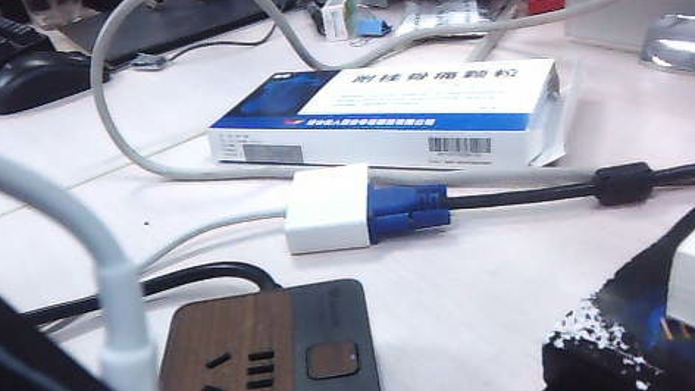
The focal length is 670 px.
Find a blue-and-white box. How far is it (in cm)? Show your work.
Pixel: (438, 116)
Opposite edges: (220, 118), (561, 112)
Size in pixels = √((561 - 220)² + (118 - 112)²) = 341 px
Physical size ≈ 19.9 cm
Depth = focal length · physical size / size in pixels = 670 · 19.9 / 341 = 39.1 cm
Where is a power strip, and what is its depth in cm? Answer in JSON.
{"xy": [284, 349], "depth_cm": 21.6}
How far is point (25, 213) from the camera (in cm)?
42.1
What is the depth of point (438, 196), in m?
0.314
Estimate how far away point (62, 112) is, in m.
0.585
